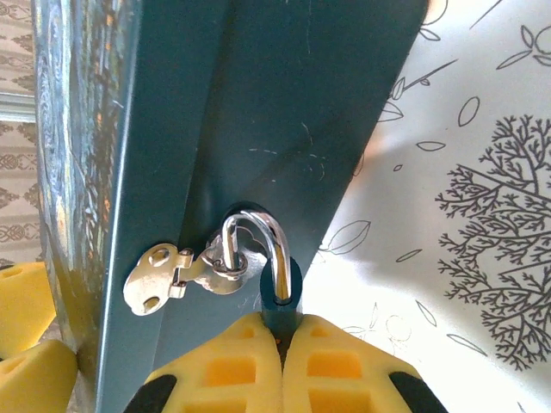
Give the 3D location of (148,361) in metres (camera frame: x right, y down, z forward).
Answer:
(-0.039, 0.047, 0.100)

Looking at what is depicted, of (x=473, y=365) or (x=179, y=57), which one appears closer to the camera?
(x=179, y=57)

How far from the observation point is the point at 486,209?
0.08 metres

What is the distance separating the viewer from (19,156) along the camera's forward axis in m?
0.67

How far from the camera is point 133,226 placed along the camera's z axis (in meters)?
0.07

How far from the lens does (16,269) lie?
0.615 feet

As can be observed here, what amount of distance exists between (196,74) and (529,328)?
91 millimetres

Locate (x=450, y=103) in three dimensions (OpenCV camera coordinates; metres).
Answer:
(0.045, -0.027, 0.086)

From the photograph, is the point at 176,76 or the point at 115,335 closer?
the point at 176,76

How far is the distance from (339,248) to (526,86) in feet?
0.23

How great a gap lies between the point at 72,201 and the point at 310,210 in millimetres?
71

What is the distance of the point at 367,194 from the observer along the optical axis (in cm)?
10.8

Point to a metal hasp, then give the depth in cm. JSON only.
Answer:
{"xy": [168, 275], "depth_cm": 8.1}

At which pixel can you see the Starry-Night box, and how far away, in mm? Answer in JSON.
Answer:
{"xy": [284, 104], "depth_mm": 76}

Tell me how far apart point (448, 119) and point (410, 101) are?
1.3 centimetres

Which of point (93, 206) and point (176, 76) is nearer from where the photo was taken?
point (176, 76)

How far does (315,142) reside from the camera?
0.09 metres

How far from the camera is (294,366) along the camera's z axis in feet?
0.22

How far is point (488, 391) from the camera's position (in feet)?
0.28

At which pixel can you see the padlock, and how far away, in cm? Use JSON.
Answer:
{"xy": [281, 291], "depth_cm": 8.2}
